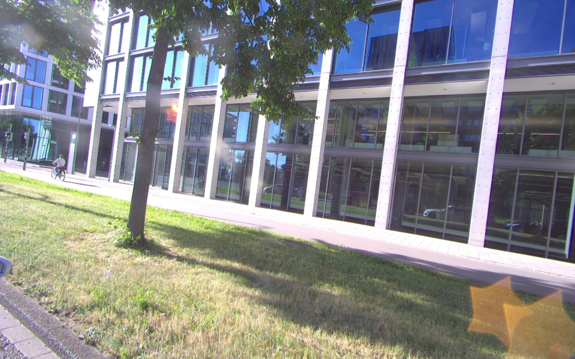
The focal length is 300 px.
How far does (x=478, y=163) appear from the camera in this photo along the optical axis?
43.6ft

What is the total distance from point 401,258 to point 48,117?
49820mm

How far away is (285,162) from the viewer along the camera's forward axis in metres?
20.5

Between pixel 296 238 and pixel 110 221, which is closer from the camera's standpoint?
pixel 110 221

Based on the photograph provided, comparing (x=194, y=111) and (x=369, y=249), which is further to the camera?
(x=194, y=111)

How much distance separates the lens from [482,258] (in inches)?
368

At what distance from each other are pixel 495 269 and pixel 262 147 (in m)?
12.5

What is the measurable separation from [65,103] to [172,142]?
2914 cm

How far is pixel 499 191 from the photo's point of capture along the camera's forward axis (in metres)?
13.0

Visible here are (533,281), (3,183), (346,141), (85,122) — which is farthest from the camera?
(85,122)

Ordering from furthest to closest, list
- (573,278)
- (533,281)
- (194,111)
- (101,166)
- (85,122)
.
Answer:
(101,166) > (85,122) > (194,111) > (573,278) > (533,281)

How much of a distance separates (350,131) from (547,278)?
1275cm

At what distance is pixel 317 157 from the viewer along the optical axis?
15.4m

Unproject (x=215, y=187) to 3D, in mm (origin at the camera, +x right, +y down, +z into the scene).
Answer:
(-4843, -36, 19529)

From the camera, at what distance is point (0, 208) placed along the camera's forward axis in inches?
273

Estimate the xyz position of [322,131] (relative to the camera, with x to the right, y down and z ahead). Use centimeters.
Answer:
(176, -279, 1537)

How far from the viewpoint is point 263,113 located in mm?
7117

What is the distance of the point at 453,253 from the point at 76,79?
599 inches

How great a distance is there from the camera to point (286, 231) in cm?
1029

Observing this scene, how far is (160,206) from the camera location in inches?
520

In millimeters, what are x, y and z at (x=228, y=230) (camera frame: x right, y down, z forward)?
(-1821, 1237, 8921)

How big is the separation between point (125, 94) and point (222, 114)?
38.2 ft
